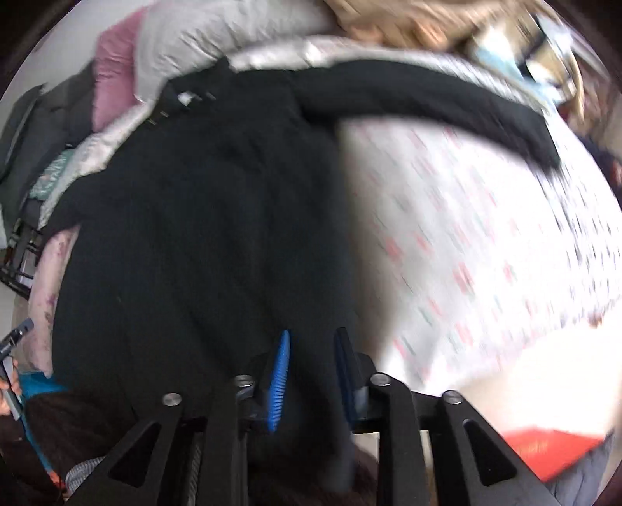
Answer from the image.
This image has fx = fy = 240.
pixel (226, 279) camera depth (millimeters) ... 233
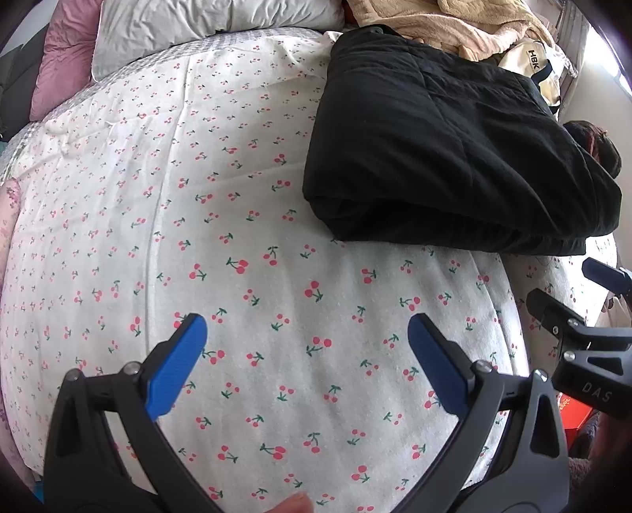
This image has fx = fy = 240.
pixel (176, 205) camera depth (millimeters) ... 237
